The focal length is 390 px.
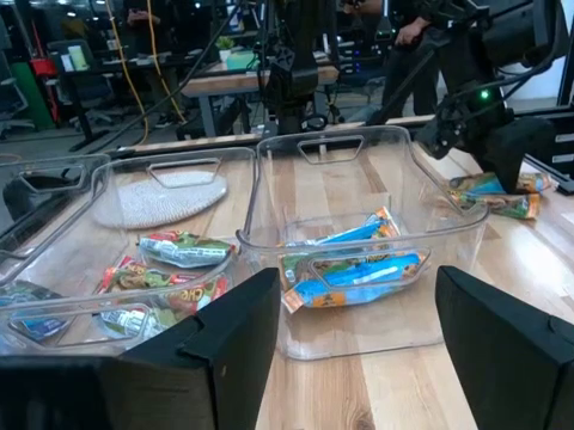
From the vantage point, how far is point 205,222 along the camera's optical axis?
53.2cm

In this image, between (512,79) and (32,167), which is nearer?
(512,79)

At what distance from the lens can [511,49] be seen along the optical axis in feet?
1.242

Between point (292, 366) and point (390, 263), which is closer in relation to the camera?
point (390, 263)

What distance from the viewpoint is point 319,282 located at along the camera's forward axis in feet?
0.813

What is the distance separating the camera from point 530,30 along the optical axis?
36.0cm

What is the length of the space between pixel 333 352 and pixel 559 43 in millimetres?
367

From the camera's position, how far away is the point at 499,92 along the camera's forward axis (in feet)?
1.376

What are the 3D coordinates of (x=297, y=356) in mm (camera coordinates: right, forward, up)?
(8, 293, -108)

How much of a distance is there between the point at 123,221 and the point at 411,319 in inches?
16.10

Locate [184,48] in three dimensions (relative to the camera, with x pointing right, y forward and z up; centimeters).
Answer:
(-89.9, 354.8, 148.3)

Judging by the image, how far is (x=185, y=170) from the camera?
0.738 metres

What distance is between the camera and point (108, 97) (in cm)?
395.1

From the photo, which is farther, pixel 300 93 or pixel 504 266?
pixel 300 93

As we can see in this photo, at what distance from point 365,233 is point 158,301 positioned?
0.628 ft

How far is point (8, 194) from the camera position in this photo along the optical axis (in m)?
0.663

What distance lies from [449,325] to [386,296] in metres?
0.172

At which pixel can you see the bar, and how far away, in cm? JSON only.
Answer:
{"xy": [502, 204], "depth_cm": 43.9}
